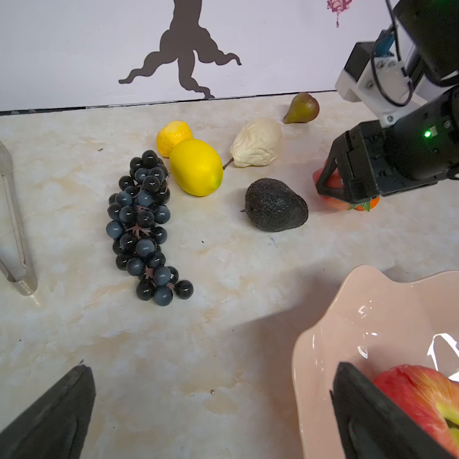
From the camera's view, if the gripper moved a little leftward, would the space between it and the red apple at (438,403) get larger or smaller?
Larger
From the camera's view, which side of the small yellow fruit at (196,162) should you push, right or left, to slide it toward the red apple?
Left
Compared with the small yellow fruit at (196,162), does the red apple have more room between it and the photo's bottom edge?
No
